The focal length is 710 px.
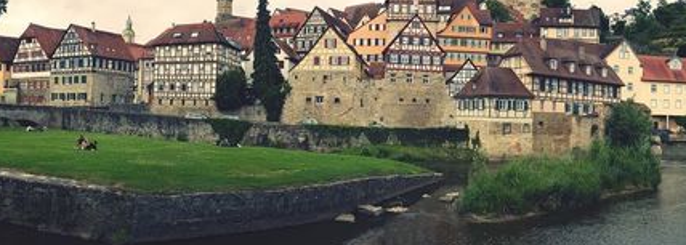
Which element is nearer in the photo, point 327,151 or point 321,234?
point 321,234

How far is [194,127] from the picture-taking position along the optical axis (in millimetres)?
71381

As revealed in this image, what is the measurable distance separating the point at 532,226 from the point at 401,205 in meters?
9.41

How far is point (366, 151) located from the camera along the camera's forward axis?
72572 millimetres

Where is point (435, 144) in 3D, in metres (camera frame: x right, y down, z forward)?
(10.03, 2.44, 76.82)

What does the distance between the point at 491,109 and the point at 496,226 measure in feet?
124

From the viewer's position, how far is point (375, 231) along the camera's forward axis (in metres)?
38.7

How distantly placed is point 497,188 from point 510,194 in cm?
88

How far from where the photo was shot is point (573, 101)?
79.7 meters

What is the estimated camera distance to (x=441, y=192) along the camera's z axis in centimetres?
5220

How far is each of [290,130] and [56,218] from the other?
41.3m

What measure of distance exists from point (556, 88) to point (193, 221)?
5414 centimetres

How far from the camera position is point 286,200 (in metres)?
39.3

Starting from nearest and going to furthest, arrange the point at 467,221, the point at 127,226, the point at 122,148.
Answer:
1. the point at 127,226
2. the point at 467,221
3. the point at 122,148

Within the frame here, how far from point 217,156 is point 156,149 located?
5795mm

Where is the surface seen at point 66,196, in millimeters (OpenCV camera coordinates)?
(-13709, 3658, 35110)

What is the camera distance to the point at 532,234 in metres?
37.3

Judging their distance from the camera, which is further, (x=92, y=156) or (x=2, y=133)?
(x=2, y=133)

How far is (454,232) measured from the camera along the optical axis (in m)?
37.9

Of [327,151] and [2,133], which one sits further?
[327,151]

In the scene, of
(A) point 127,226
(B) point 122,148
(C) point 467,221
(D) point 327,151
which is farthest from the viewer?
(D) point 327,151

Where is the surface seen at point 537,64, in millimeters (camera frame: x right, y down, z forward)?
(21235, -6286, 77036)

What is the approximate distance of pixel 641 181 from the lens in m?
54.0
